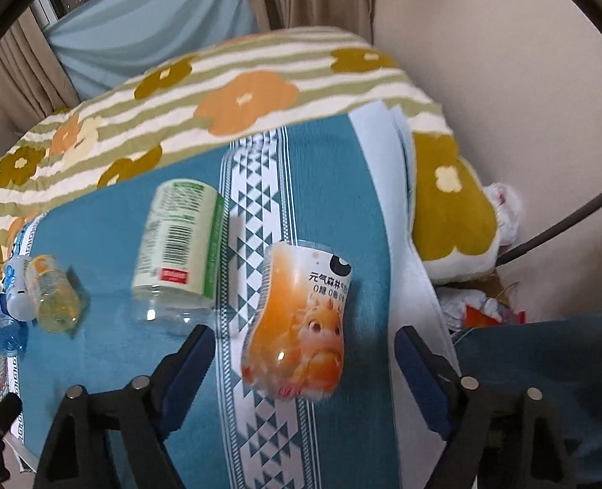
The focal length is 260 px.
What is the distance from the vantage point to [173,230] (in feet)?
0.508

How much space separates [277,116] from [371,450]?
2.042 ft

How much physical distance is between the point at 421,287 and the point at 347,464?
0.136 metres

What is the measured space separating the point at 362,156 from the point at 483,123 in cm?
57.2

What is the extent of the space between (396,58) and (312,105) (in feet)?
2.072

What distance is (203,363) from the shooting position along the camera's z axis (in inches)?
3.53

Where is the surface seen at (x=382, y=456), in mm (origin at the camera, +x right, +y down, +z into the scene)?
(58, 148, 129)

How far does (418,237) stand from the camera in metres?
0.338

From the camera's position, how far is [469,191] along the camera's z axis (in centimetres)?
34.8

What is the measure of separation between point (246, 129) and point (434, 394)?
605 millimetres

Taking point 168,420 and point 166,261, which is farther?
point 166,261

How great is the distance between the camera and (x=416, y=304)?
0.402 feet

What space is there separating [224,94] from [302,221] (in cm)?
61.8

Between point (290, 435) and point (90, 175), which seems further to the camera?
point (90, 175)

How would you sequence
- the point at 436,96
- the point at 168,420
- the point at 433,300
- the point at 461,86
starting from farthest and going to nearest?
1. the point at 436,96
2. the point at 461,86
3. the point at 433,300
4. the point at 168,420

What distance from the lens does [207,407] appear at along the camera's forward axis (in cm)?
15.8

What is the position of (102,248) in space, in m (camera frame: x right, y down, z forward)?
(-0.225, 0.001, 0.229)

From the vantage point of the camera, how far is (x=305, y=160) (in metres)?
0.246

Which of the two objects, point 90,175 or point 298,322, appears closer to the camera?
point 298,322

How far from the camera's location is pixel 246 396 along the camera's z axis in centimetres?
16.0

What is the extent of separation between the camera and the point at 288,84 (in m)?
0.608

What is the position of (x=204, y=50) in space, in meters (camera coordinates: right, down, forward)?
(-0.386, -0.796, 0.771)

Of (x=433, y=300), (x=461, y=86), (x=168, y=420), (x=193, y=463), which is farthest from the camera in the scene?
(x=461, y=86)
